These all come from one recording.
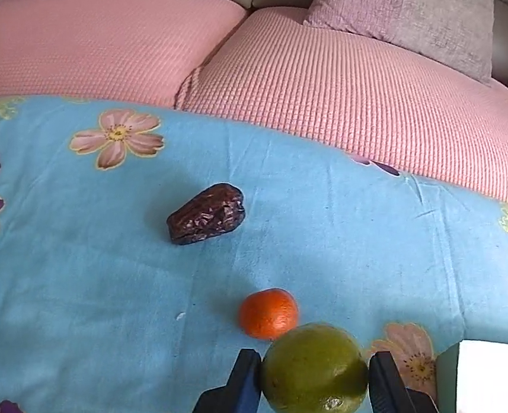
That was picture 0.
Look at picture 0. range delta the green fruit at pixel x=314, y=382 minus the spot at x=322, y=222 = -0.19 meters
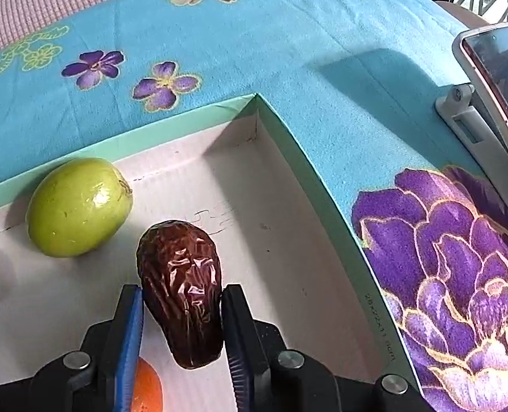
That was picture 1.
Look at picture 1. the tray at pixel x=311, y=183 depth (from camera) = 0.14 meters
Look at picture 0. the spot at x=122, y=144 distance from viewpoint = 0.31 meters
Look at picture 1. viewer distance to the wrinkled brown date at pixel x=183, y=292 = 0.11 meters
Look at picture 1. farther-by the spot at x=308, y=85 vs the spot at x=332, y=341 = 0.07 meters
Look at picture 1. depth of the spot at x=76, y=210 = 0.12 meters
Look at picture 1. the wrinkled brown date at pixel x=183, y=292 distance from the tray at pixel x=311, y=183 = 0.07 meters
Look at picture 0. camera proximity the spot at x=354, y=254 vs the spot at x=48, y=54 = the spot at x=354, y=254
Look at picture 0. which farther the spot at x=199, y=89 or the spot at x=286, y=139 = the spot at x=199, y=89
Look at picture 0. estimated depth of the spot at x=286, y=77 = 0.45 meters
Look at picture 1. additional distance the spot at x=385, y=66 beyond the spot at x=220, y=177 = 0.04 meters
